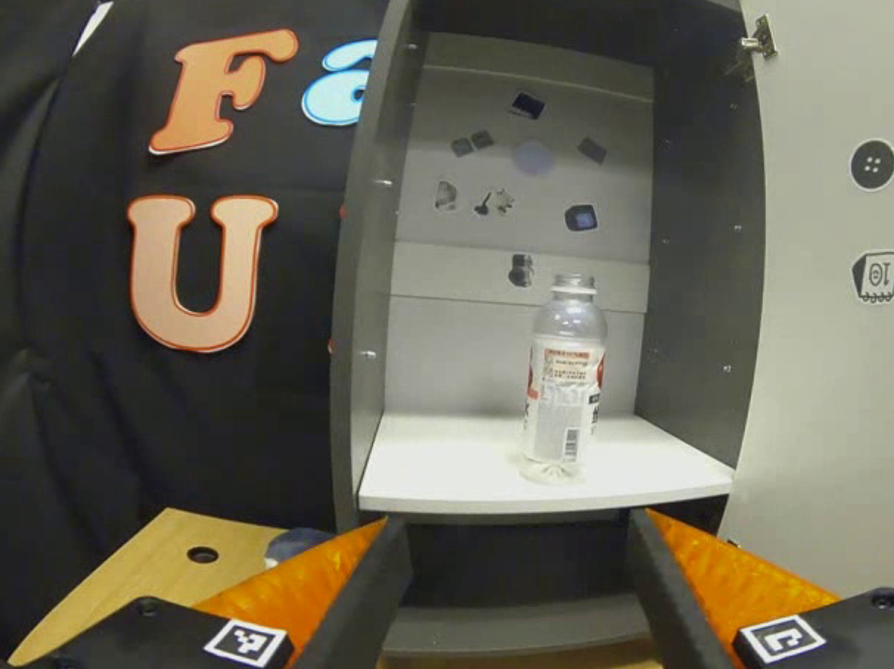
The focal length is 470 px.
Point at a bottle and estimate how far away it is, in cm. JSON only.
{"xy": [571, 323], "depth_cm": 37.5}
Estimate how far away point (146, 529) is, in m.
0.560
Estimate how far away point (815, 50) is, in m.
0.285
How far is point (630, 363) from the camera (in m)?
0.630
